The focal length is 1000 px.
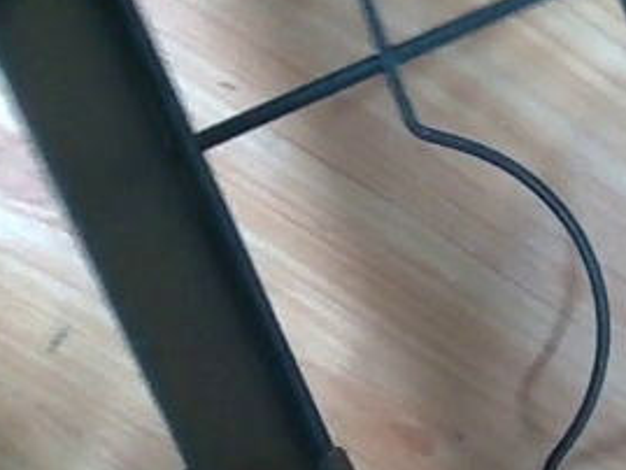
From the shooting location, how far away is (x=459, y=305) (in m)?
0.183

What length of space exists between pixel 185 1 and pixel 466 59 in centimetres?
4.9

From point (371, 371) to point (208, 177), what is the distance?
0.079 metres

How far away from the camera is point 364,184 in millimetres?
180

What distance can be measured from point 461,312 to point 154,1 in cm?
7.7

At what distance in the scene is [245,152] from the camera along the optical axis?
0.181 meters

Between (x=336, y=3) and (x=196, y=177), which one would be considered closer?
(x=196, y=177)

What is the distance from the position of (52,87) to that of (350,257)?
0.268 feet

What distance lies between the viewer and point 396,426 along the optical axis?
19.0cm

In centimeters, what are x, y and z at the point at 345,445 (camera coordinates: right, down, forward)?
(0.6, 4.1, 19.2)

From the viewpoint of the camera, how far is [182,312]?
0.118 metres

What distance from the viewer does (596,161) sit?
175 millimetres

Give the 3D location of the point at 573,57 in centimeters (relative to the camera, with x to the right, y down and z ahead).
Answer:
(4.4, -2.9, 17.1)

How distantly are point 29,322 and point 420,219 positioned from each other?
0.255 feet

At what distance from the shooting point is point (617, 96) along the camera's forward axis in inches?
6.77

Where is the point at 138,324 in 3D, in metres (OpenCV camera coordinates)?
(-0.020, 0.011, 0.116)

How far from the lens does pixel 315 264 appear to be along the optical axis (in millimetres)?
185

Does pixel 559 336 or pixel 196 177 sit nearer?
pixel 196 177

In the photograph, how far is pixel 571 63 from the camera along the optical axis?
0.172 m
